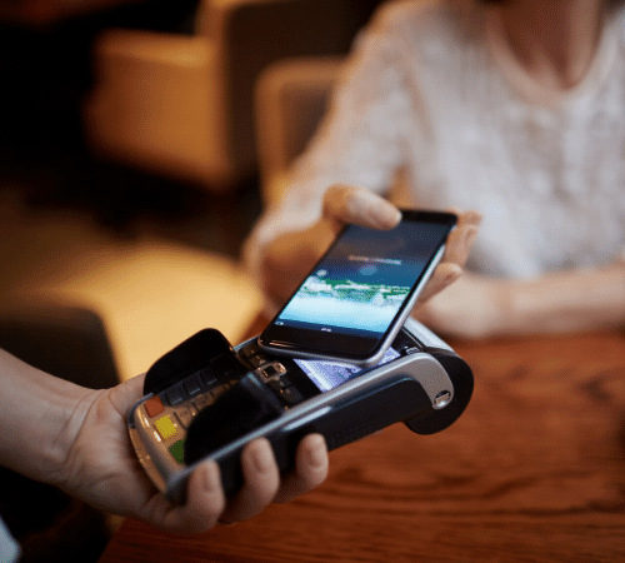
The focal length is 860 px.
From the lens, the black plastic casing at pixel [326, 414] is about 41 centimetres away.
